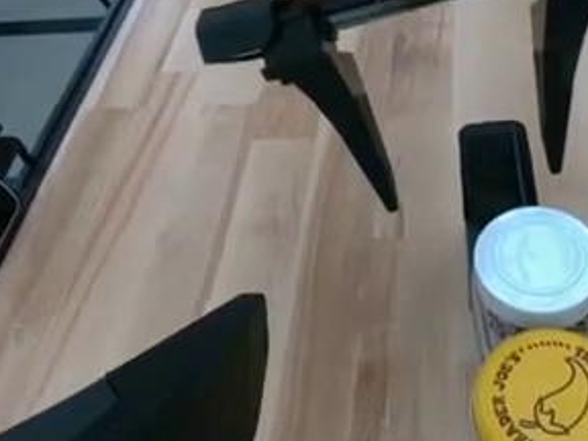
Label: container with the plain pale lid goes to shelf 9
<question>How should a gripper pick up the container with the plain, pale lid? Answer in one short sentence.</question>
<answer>Grip it gently around its sides and keep it upright.</answer>
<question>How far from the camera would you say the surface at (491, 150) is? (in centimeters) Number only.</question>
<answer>28.8</answer>
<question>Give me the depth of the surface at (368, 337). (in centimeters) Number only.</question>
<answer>33.9</answer>
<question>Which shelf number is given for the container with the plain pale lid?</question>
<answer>Shelf 9</answer>
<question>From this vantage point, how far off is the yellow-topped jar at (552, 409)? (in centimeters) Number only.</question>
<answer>18.6</answer>
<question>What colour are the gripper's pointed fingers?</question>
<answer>Black</answer>
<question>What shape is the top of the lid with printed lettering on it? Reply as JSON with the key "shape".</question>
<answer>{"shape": "round"}</answer>
